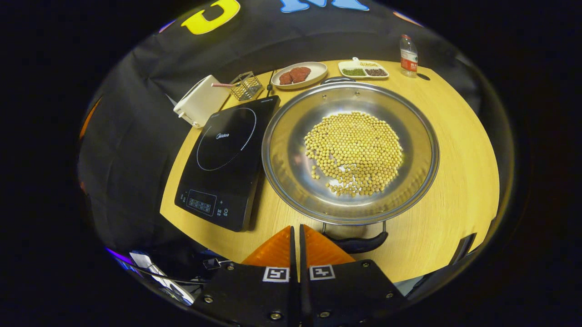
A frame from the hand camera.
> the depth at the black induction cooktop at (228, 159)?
30.1 cm.
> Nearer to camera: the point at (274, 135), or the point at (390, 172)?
Going with the point at (390, 172).
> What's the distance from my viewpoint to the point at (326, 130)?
I'd say 26.5 cm.
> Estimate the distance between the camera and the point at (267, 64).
48.6 cm or so.
